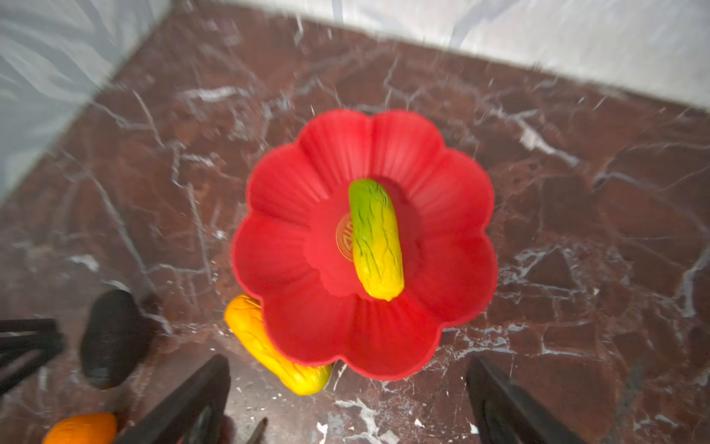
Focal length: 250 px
Would the red flower-shaped fruit bowl make it through a 110 mm-wide passage?
No.
dist the red flower-shaped fruit bowl at (326, 322) to the small orange ball at (85, 429)?
I get 243 mm.
Estimate the distance between the camera and the small orange ball.
Approximately 234 mm.
